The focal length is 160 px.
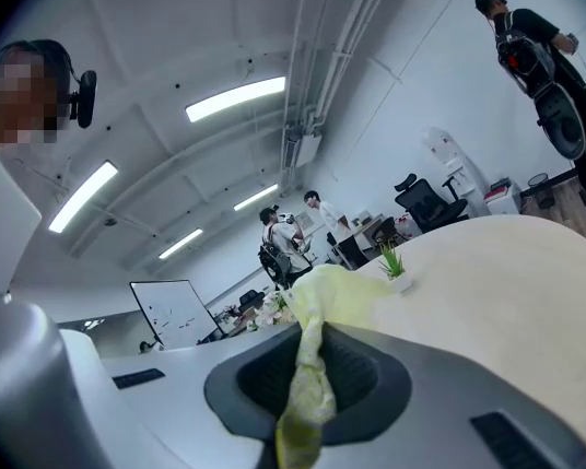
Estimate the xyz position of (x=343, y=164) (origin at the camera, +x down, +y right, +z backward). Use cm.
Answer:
(-164.2, 115.4, -357.9)

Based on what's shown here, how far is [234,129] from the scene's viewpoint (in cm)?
276.7

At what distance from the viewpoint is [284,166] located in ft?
13.702

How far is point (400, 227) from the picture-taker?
2577mm

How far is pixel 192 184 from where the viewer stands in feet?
10.943

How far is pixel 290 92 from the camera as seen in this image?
252.0 centimetres

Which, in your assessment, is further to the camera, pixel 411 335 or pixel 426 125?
pixel 426 125

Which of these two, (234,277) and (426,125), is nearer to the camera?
(426,125)

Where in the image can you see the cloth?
[321, 286]

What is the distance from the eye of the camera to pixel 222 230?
5075 millimetres

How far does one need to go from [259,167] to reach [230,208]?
1401mm

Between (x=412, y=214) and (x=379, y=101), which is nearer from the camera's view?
(x=412, y=214)

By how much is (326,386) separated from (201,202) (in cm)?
467.8

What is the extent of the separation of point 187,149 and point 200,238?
9.590 feet

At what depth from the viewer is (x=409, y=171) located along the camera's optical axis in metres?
2.233

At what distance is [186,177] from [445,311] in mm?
4016

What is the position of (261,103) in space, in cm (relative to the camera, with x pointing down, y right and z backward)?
(-238.1, -61.4, -258.6)

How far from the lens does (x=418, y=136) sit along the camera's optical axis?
1.812m
